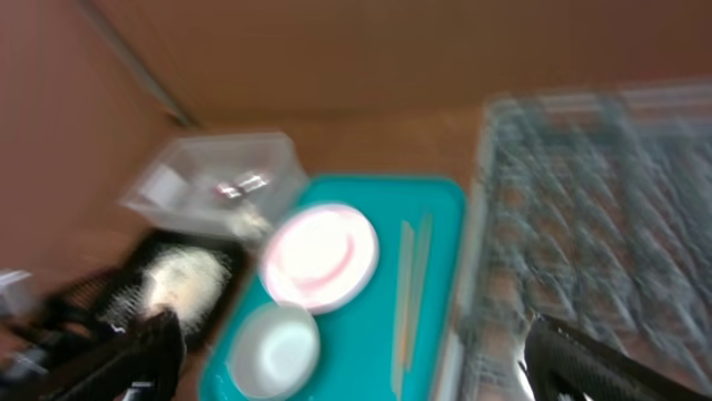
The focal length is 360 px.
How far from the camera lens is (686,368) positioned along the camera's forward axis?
33.2 cm

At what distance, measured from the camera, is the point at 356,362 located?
0.45 metres

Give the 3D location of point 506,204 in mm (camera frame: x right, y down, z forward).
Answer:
(221, 8, 516)

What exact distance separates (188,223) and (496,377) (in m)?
0.54

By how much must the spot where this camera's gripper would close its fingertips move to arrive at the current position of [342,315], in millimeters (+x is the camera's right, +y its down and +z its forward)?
(-14, 126, 401)

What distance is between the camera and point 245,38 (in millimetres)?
765

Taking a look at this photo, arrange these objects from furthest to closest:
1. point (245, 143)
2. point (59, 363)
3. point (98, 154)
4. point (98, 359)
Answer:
point (98, 154), point (245, 143), point (59, 363), point (98, 359)

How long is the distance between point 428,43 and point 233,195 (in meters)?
0.46

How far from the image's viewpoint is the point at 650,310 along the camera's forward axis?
0.37 metres

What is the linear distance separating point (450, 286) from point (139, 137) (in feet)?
3.23

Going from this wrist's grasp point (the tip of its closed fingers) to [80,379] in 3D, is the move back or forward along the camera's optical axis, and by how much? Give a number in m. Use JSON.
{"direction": "back", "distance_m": 0.033}

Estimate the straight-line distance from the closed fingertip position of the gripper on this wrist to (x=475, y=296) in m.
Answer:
0.32

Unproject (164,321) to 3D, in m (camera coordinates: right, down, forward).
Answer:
(-0.046, 0.030, 0.087)

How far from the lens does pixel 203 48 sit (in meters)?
0.83

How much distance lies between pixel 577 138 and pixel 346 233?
36.6 cm

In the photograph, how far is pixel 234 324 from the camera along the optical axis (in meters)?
0.54

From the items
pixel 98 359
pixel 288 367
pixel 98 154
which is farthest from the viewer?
pixel 98 154

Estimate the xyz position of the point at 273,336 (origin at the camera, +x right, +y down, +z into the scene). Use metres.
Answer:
(-0.111, 0.192, 0.501)

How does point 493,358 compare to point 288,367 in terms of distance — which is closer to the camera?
point 493,358

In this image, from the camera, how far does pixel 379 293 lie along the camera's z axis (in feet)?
1.64

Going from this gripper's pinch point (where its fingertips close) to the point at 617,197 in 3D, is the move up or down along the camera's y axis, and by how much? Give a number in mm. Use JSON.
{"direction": "up", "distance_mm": 36}

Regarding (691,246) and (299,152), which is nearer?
(691,246)

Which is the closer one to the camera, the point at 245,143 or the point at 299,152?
the point at 245,143

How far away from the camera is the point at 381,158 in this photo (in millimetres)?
688

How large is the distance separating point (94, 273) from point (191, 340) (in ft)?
1.17

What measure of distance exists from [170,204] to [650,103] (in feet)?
2.75

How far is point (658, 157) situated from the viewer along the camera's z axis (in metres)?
0.48
